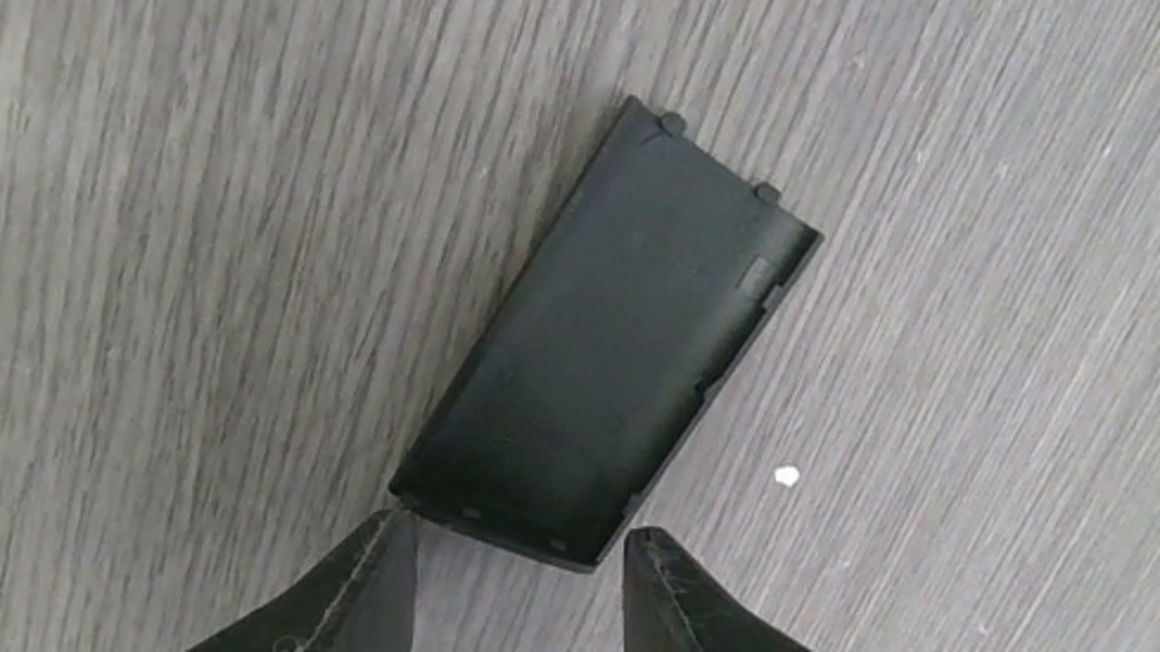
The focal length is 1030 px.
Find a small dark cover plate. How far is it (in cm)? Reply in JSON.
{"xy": [672, 254], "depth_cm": 14.5}
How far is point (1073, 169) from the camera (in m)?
0.174
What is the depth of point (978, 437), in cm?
19.8
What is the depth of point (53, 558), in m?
0.133
